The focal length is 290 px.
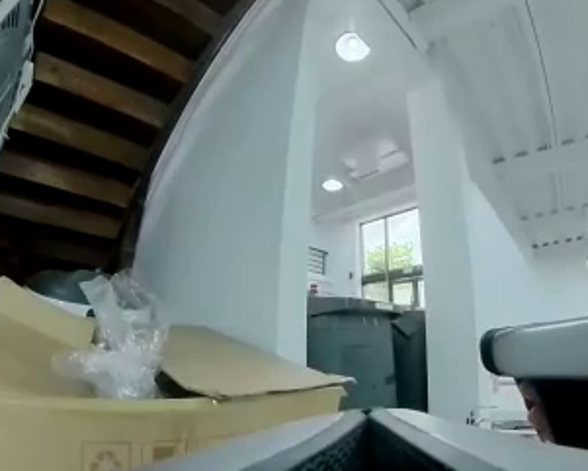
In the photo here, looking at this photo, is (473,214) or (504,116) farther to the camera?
(504,116)

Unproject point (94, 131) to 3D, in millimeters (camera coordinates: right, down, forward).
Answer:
(-1147, -601, 1572)

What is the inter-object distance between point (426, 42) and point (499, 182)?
218.9 cm

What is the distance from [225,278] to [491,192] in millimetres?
3018

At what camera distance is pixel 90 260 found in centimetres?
199.6

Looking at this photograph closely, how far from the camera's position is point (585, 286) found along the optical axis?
385.7cm

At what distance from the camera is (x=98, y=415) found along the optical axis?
24.5 centimetres

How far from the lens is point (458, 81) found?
5.994 ft

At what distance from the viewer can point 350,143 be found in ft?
10.051

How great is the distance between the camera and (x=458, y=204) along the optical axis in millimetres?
1291

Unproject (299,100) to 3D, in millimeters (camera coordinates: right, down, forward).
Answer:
(10, -450, 962)

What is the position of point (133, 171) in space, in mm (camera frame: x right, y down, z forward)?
(-979, -401, 1758)

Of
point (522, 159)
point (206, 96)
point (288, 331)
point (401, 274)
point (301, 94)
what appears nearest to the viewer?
point (288, 331)

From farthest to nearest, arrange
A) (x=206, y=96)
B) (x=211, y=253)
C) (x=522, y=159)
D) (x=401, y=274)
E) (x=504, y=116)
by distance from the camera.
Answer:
(x=401, y=274) > (x=522, y=159) > (x=504, y=116) > (x=206, y=96) > (x=211, y=253)

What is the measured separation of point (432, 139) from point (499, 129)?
1.369 meters

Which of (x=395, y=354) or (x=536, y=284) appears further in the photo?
(x=536, y=284)

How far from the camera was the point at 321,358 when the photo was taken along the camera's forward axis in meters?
0.964

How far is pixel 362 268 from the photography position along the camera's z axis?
4.690 metres

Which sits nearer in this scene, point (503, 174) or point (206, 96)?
point (206, 96)

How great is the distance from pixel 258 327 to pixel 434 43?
1966mm

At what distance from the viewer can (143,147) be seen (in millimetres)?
1755

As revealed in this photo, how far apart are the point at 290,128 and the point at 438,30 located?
122.4 centimetres

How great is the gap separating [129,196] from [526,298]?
615.0 cm
